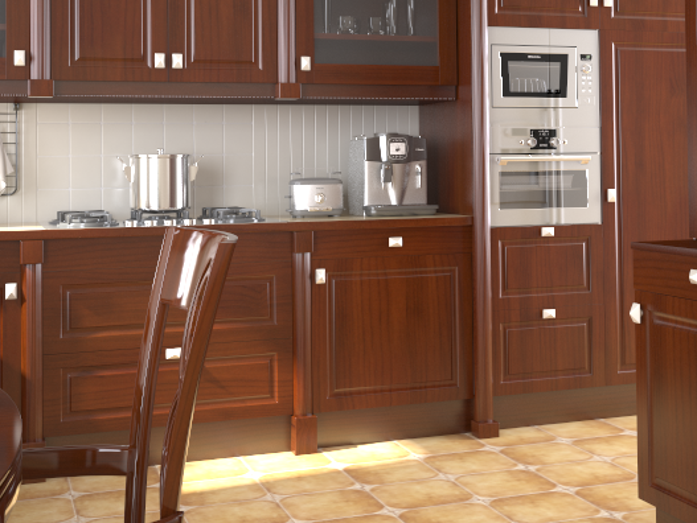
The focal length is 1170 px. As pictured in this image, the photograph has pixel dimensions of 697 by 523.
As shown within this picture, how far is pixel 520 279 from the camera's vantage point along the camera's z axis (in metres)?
4.44

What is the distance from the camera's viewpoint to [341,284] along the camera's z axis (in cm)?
424

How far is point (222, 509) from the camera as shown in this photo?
11.8ft

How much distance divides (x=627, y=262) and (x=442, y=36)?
3.78 feet

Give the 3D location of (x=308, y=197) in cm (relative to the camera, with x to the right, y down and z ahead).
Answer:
(-15, -24, 442)

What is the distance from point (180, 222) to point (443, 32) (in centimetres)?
122

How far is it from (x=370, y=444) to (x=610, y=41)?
179cm

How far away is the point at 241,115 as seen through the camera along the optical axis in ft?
15.3

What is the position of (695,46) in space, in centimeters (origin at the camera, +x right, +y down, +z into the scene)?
(91, -56, 298)

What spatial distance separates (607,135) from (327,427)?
155 cm

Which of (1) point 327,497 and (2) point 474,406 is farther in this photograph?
(2) point 474,406

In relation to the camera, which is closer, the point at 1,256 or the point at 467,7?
the point at 1,256

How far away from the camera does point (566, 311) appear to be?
14.8ft

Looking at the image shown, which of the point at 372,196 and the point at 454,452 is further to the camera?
the point at 372,196

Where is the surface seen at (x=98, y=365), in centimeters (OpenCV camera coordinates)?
(-82, 34, 402)

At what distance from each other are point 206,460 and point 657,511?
1687 mm

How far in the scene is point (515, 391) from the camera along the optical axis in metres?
4.46

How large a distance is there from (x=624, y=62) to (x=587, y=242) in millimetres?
728

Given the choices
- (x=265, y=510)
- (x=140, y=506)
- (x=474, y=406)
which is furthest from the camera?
(x=474, y=406)

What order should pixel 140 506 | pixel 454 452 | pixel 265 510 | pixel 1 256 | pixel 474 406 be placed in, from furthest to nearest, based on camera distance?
pixel 474 406, pixel 454 452, pixel 1 256, pixel 265 510, pixel 140 506

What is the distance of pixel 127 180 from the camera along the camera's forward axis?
4262mm

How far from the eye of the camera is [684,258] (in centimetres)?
280

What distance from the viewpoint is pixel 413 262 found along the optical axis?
14.1 ft
